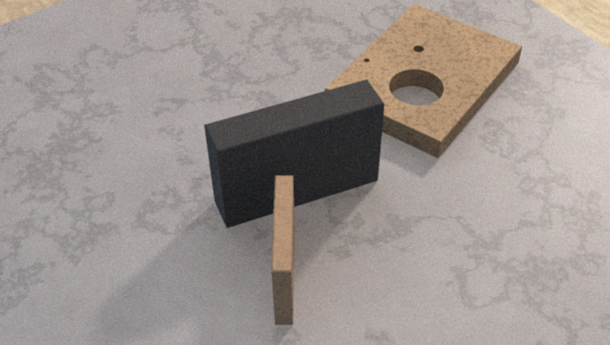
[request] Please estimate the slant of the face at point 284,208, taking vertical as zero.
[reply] 90°
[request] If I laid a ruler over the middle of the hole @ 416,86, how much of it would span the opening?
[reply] 4.2 centimetres
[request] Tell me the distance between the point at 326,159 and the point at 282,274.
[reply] 10.8 centimetres
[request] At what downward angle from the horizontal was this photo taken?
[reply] 47°
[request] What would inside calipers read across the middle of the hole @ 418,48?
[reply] 0.9 centimetres
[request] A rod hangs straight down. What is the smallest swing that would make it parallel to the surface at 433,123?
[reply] 90°
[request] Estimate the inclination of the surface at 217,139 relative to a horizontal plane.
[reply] 1°
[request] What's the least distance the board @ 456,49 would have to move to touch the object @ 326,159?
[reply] 3.1 centimetres
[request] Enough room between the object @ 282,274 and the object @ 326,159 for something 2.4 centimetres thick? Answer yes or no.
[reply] no
